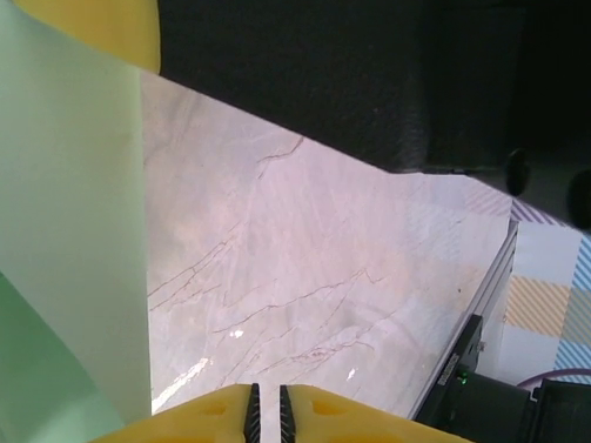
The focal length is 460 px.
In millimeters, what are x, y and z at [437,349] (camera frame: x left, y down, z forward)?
(-115, 105, 381)

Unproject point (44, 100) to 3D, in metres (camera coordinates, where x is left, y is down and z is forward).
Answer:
(0.046, -0.022, 0.081)

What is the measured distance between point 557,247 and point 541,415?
1.109 ft

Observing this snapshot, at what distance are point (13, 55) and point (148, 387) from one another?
8.2 centimetres

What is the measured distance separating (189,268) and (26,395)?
4.8 cm

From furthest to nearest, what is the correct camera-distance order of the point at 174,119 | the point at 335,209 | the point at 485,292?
the point at 485,292 → the point at 335,209 → the point at 174,119

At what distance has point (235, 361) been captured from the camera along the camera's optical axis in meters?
0.146

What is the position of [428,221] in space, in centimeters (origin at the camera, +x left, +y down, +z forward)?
(-8.3, 0.0, 29.4)

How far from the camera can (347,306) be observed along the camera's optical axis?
0.696ft

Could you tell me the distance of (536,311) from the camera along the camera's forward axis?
26.91 inches

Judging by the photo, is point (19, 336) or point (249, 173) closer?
point (19, 336)

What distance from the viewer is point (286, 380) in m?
0.176

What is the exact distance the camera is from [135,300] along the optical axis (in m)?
0.106

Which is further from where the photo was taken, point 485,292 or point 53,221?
point 485,292

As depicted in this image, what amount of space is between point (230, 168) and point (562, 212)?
8.9cm

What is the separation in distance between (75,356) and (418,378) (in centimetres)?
30.4

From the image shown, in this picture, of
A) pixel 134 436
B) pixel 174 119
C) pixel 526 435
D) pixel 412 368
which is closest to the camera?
pixel 134 436

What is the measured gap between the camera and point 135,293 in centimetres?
10.6

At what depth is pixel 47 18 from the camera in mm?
65

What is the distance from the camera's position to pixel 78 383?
9.6 cm

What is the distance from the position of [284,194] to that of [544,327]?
665 millimetres

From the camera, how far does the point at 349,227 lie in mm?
200
